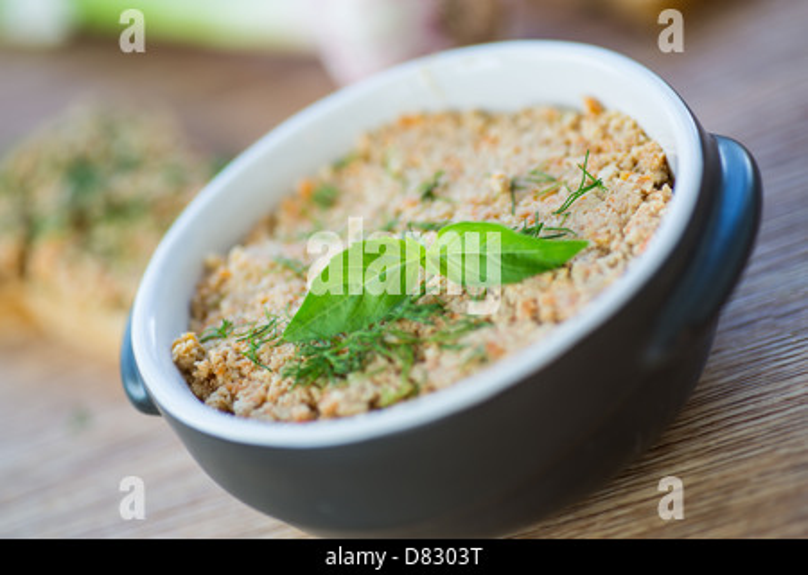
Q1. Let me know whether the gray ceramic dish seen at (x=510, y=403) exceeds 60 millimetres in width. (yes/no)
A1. Yes

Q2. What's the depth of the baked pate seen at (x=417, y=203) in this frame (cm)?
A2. Around 33.9 centimetres.

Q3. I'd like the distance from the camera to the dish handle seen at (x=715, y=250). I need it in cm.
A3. The depth is 26.7 centimetres.

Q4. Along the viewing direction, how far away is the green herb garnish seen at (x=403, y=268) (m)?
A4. Approximately 0.297 metres.

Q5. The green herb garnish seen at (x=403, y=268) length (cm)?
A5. I'd guess 6.6 centimetres.

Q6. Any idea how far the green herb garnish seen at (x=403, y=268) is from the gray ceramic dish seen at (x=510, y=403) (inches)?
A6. Straight line: 2.0 inches.

